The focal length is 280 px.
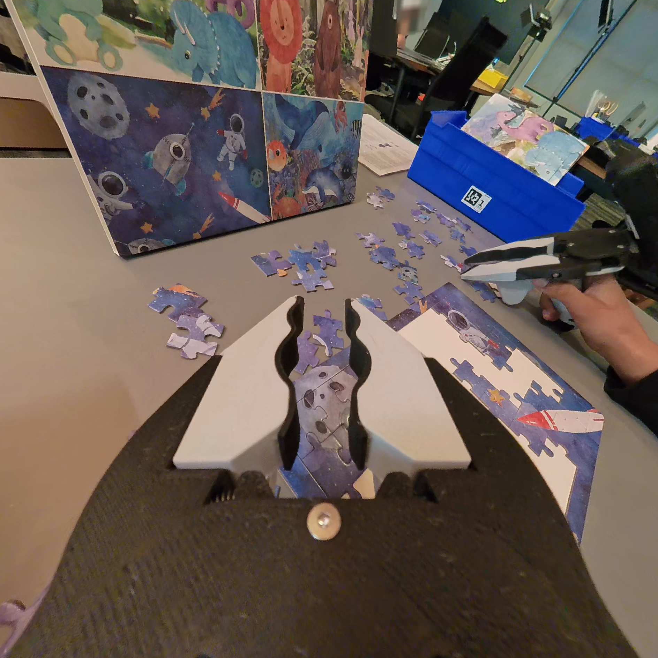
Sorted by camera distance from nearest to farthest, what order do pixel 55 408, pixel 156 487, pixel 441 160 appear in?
1. pixel 156 487
2. pixel 55 408
3. pixel 441 160

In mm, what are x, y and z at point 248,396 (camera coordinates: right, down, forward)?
(-23, 19, 80)

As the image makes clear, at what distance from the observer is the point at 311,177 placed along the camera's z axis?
32.5cm

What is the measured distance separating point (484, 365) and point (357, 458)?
25.3 cm

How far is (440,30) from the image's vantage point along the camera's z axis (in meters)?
3.137

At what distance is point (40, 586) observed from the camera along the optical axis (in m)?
0.113

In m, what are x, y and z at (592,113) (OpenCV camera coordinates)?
(1.689, -1.380, 1.809)

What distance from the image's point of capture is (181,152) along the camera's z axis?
21.7 cm

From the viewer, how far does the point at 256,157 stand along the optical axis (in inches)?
10.44

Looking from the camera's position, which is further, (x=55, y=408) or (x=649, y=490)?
(x=649, y=490)

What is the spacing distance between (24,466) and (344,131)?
1.292 ft

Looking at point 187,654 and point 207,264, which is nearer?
point 187,654

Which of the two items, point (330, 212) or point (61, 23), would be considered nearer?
point (61, 23)

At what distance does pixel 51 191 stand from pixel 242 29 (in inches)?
8.00

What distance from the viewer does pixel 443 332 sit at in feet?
0.968

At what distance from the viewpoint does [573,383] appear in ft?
1.029

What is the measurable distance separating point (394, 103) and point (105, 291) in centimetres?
229.1

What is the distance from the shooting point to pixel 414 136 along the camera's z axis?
6.003ft

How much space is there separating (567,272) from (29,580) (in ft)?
1.468

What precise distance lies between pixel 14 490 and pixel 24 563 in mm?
31

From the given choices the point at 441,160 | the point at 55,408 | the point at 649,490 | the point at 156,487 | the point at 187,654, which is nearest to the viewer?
the point at 187,654

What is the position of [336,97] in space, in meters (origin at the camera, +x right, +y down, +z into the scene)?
(0.008, -0.250, 0.305)

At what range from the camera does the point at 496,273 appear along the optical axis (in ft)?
1.117
